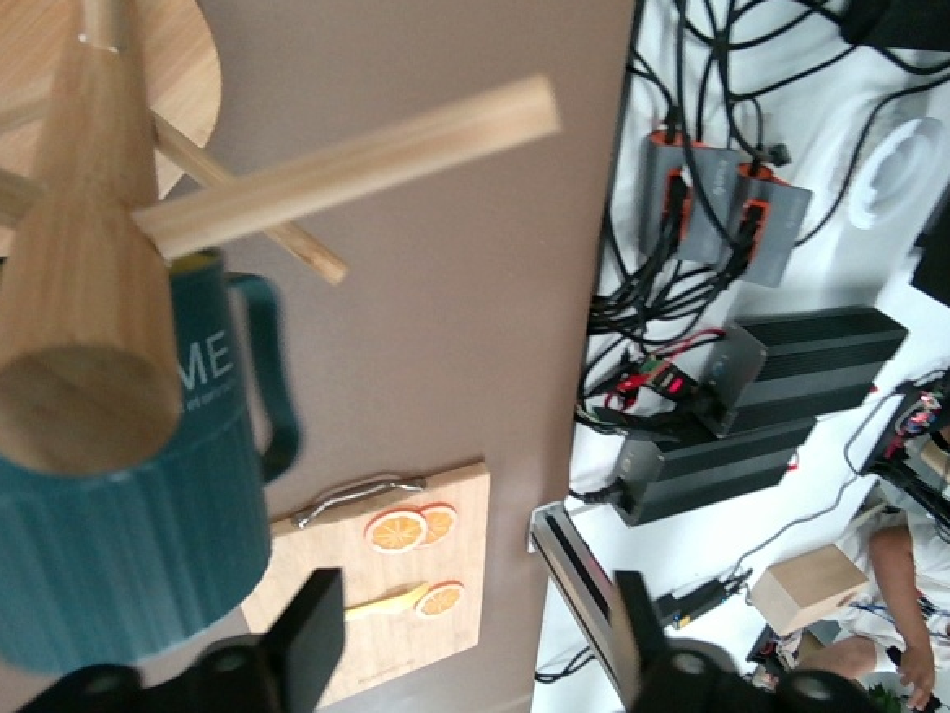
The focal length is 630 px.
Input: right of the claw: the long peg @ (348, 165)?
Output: No.
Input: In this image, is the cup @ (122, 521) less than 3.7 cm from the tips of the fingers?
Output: No.
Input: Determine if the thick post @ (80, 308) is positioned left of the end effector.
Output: Yes.
